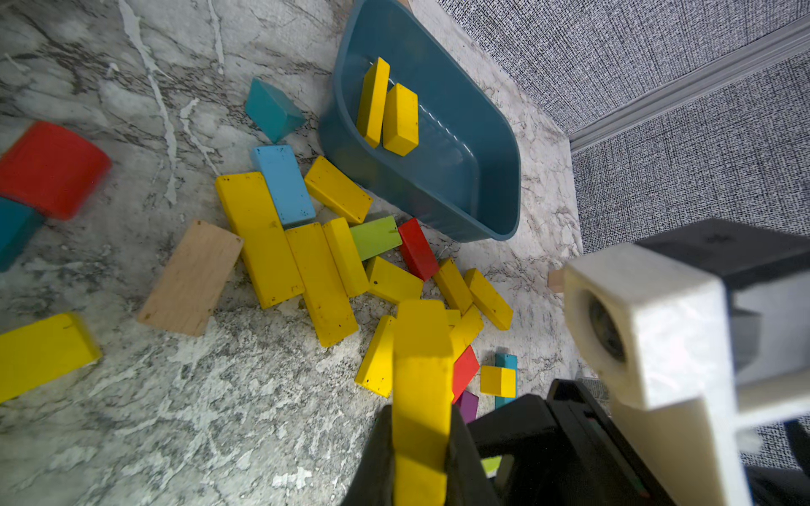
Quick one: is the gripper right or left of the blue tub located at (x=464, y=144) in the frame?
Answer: Left.
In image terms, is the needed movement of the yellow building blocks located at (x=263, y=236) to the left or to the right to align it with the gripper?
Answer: Right.
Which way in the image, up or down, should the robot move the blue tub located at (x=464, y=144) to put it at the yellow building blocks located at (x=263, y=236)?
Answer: Down.
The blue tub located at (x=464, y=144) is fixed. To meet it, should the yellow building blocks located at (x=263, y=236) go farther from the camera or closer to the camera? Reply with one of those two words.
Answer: Farther.
